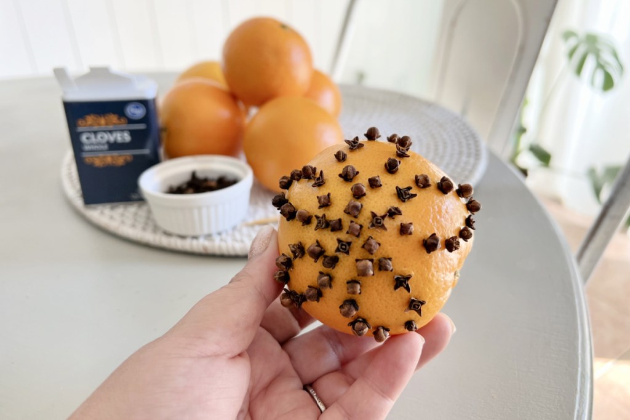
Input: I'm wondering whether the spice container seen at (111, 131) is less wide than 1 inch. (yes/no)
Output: no
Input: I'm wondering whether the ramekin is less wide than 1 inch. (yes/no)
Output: no
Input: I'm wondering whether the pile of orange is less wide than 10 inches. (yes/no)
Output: yes
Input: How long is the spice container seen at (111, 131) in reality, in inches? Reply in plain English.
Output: Approximately 4.0 inches.
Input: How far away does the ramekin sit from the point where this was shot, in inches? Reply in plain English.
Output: It's about 18.3 inches away.
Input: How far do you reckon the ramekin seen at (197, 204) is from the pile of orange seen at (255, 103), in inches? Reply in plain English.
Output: Straight line: 5.2 inches.
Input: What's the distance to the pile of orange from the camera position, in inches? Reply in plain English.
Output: 22.1 inches or so.
